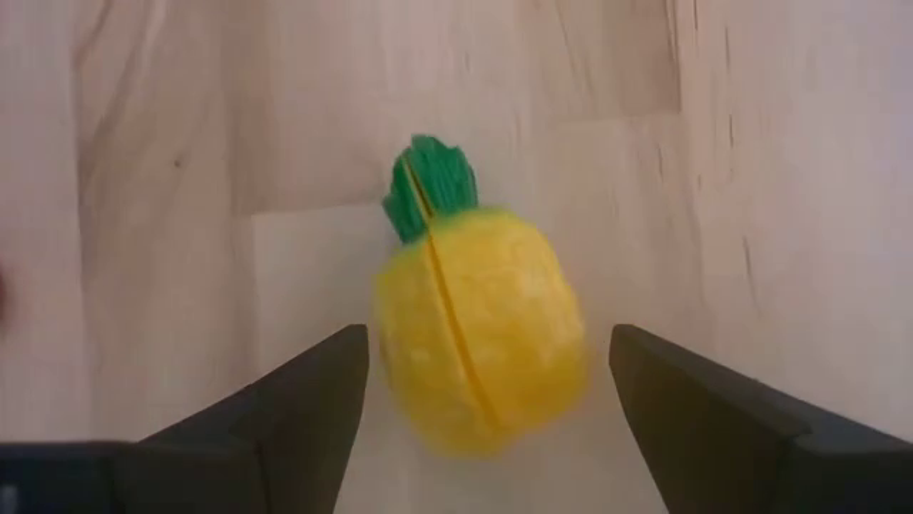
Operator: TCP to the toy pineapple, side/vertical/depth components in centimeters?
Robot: Left: 0.5 cm, up: 0.9 cm, back: 1.2 cm.
